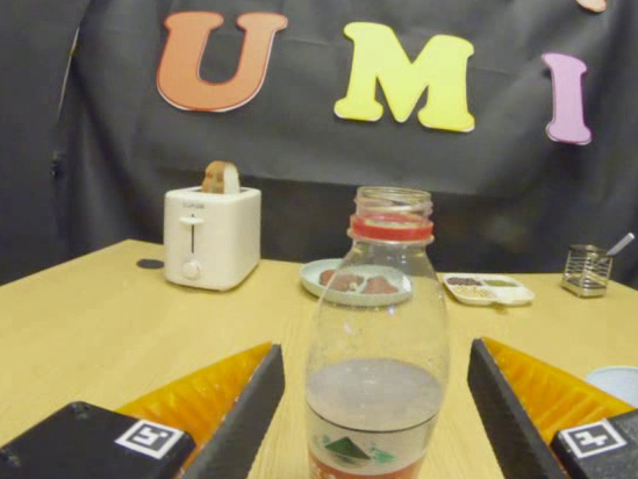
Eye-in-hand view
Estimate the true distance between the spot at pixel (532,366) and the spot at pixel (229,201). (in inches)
20.0 in
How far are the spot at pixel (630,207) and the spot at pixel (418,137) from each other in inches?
28.5 in
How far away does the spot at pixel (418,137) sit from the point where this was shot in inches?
32.7 in
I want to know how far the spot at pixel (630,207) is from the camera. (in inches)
34.0 in
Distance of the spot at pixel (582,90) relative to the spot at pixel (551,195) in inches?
15.1 in
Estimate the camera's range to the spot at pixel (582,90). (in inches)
31.9 in
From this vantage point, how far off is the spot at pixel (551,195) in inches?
33.9 in
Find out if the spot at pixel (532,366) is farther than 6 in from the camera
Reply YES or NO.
NO
